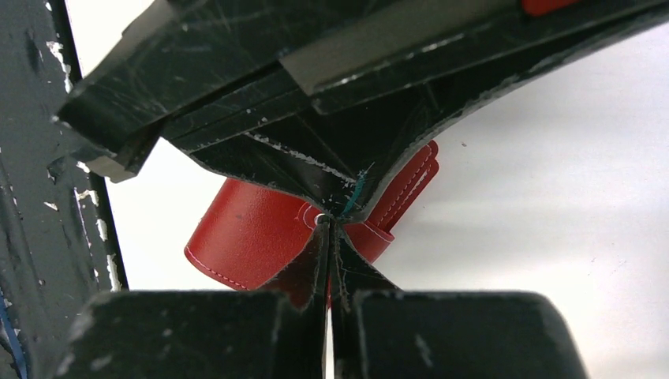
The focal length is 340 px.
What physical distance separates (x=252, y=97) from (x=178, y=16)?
2.4 cm

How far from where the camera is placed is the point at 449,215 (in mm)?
171

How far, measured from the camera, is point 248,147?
0.100 meters

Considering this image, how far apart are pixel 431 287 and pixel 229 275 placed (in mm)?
105

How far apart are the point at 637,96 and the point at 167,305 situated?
20.5cm

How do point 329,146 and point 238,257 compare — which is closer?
point 329,146

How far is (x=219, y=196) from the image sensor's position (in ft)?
0.514

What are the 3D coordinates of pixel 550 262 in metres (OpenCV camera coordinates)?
(0.116, 0.038, 0.180)

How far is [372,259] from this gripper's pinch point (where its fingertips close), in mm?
28

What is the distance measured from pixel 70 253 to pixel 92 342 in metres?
0.180

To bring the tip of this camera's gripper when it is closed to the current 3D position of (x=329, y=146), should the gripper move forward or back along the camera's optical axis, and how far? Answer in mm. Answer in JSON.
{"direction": "back", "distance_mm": 51}

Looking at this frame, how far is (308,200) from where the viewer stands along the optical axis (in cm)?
12.4

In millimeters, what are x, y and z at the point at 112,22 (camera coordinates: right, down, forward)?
(-92, -71, 142)

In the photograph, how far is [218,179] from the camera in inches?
6.40

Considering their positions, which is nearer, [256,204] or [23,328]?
[256,204]

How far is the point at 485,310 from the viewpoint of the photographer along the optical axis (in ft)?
0.107

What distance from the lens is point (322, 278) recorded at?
87 millimetres

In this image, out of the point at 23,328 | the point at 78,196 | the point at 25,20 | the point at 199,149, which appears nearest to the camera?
the point at 199,149

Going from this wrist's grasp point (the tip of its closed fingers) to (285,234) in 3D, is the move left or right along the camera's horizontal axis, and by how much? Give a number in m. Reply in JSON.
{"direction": "left", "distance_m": 0.020}

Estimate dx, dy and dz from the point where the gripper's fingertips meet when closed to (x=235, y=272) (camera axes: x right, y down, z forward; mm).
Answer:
(-43, 21, 8)

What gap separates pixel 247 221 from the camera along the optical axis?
0.153 meters

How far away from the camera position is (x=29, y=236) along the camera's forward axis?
6.63 inches

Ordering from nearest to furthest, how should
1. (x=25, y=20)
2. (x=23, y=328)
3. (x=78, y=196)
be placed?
1. (x=25, y=20)
2. (x=78, y=196)
3. (x=23, y=328)

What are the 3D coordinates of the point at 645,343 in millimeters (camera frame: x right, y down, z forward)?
(181, 88, 196)

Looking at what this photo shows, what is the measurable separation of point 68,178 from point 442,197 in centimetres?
18.0

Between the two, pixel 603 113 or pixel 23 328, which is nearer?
pixel 603 113

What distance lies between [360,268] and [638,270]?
18.1cm
